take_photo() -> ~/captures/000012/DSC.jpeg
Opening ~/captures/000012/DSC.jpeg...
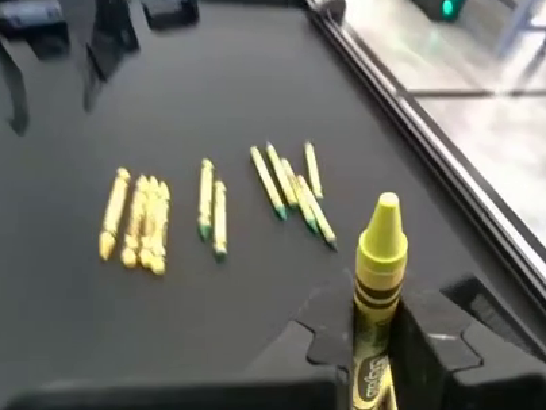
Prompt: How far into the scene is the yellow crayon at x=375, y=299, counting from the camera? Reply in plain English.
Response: The depth is 0.083m.

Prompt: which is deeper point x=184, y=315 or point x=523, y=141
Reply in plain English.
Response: Point x=523, y=141 is further.

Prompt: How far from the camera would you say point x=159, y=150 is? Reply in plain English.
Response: Roughly 0.442m from the viewpoint.

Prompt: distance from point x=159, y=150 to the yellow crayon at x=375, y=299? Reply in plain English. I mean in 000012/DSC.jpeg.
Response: 0.388m or so.

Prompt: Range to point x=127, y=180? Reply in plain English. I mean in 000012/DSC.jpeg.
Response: Point x=127, y=180 sits about 0.408m away.

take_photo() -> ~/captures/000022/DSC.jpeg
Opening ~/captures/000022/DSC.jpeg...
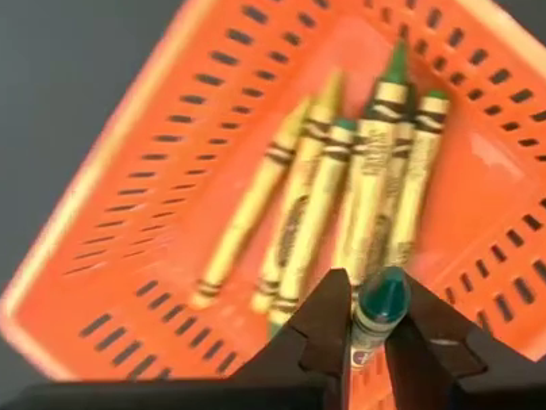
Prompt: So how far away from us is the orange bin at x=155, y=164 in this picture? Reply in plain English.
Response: I'd estimate 0.135m.

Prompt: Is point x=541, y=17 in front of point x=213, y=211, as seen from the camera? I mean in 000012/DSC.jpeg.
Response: no

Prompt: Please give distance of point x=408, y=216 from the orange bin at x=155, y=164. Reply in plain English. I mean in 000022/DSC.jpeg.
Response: Somewhere around 0.081m.

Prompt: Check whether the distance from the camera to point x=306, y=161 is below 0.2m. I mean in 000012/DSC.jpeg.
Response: no

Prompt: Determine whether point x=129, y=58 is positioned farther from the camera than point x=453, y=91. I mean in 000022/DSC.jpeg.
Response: yes

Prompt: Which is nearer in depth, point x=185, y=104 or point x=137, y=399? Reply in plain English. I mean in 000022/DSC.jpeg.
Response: Point x=137, y=399 is the nearer one.

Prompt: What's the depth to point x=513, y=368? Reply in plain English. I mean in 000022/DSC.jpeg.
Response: Its depth is about 0.055m.

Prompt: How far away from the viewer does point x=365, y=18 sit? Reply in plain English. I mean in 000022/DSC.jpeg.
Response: I'd say 0.140m.

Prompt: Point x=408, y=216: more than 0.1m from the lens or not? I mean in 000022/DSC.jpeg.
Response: yes

